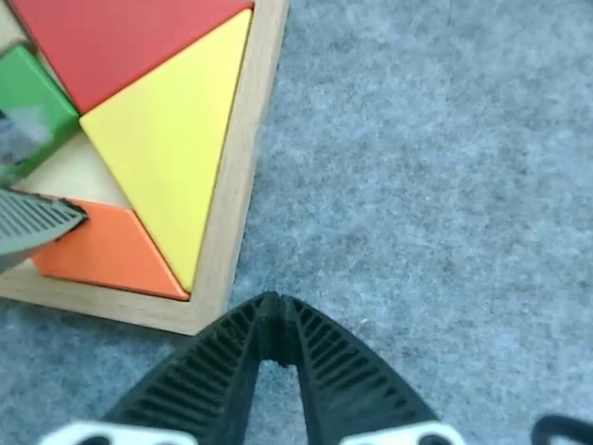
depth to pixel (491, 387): 12.9 centimeters
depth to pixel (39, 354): 13.9 centimeters
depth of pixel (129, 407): 8.0 centimeters
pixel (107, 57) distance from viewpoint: 14.2 centimeters
